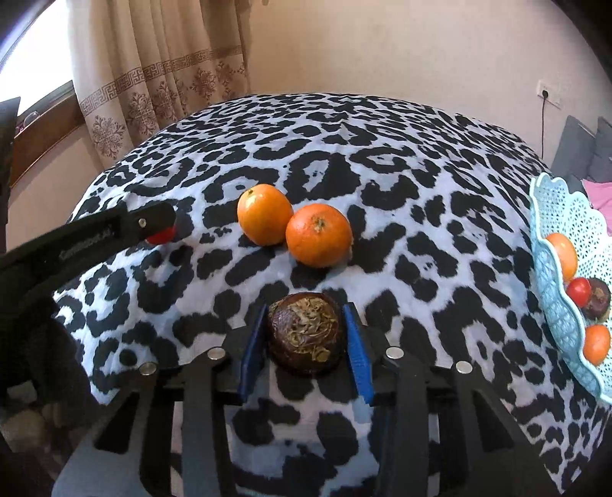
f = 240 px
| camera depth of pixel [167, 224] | 14 cm |
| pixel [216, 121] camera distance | 34 cm |
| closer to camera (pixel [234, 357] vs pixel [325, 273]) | pixel [234, 357] |
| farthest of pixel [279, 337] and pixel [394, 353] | pixel [279, 337] |
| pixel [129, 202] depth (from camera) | 20 cm |
